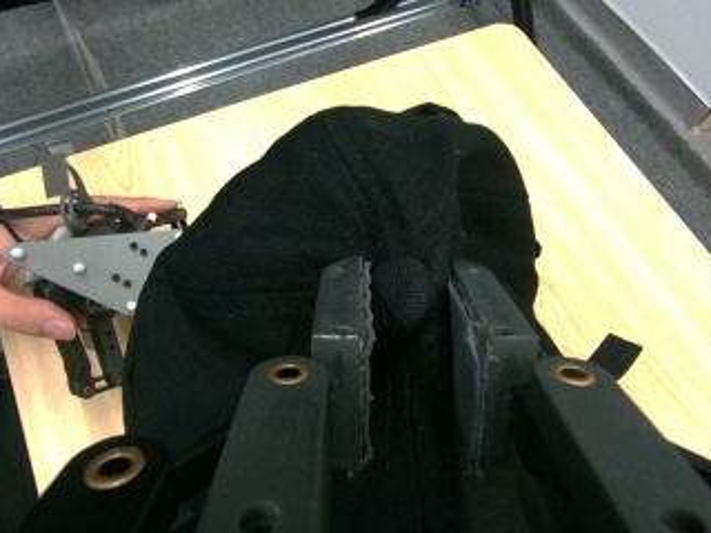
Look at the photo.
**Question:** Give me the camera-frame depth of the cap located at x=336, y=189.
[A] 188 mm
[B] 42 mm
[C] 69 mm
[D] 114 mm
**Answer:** D

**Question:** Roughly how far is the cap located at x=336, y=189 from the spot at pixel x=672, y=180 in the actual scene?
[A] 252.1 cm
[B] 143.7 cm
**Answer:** B

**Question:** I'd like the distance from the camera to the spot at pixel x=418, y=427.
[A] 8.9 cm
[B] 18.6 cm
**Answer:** A

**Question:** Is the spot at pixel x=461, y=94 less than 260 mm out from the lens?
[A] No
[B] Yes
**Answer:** A

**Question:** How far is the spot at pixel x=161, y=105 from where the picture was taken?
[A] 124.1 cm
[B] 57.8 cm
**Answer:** A

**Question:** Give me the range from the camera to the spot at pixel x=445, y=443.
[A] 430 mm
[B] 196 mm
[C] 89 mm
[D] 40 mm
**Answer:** C

